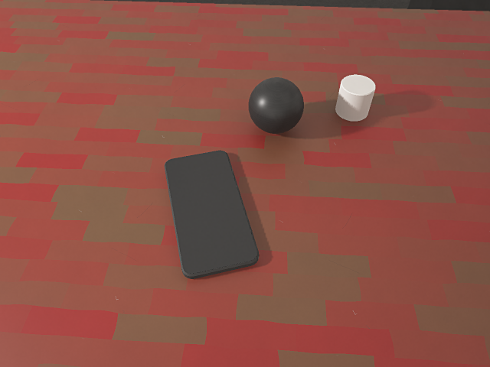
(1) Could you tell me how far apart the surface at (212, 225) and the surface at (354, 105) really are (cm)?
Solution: 23.7 cm.
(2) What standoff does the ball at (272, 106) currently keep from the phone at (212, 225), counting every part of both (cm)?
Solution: 5.0 cm.
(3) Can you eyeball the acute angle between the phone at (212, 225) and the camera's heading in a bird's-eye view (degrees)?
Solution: 14°.
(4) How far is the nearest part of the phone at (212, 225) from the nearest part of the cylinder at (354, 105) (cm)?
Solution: 16.0 cm.
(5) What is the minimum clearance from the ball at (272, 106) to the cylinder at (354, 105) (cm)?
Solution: 5.3 cm.
